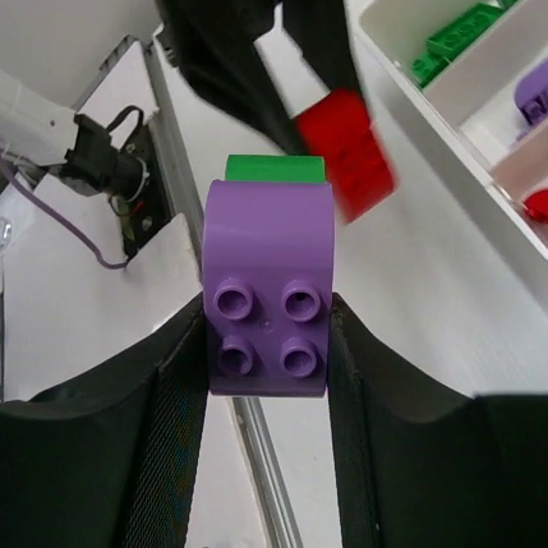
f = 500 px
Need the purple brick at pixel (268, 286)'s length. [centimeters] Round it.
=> roughly 6 centimeters
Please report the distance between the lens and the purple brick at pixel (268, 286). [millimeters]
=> roughly 121 millimeters
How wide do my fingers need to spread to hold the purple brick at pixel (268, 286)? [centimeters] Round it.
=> roughly 3 centimeters
